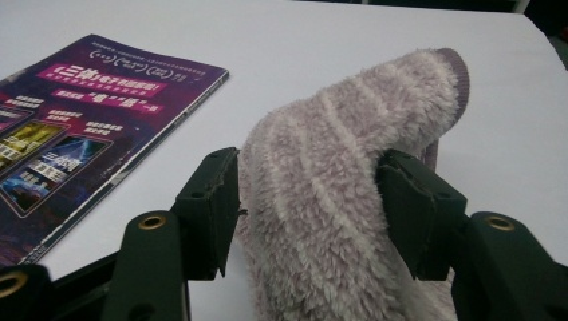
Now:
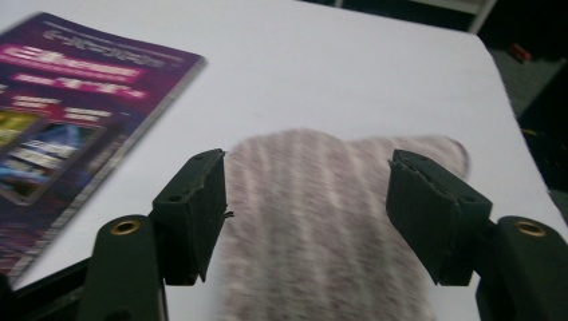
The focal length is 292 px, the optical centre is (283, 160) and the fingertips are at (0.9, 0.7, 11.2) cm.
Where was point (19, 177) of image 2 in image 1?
[28, 189]
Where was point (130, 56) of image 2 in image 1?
[156, 71]
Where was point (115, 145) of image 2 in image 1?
[119, 160]
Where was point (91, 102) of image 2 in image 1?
[110, 116]
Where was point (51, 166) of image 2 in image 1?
[56, 179]
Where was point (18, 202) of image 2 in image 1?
[20, 215]
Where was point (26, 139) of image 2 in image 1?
[44, 152]
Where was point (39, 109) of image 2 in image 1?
[63, 122]
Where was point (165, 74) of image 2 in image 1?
[184, 87]
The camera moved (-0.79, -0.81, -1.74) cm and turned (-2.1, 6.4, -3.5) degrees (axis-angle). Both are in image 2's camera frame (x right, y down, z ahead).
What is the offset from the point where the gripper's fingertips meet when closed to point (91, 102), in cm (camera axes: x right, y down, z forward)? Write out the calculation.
Same point in image 1: (110, 116)
Lens distortion: small
With the camera's turn undone = (110, 116) rotated by (2.1, -6.4, 3.5) degrees = (65, 89)
Shift in x = 65 - 91 = -26 px
Pixels from centre = 65 - 283 = -218 px
Depth = (focal length * move right - pixels from centre * move ahead) / shift = (292 * (-0.79) - (-218) * (-1.74)) / (-26) = (-230.68 - 379.32) / (-26) = -610 / (-26) = 23.5 cm
Right of the camera ~ -15.6 cm
Down from the camera ~ -4.7 cm
Offset = (right, down, depth) - fingertips = (-15.6, -4.7, 23.5) - (0.9, 0.7, 11.2) = (-16.5, -5.4, 12.3) cm
Between the fingers? no
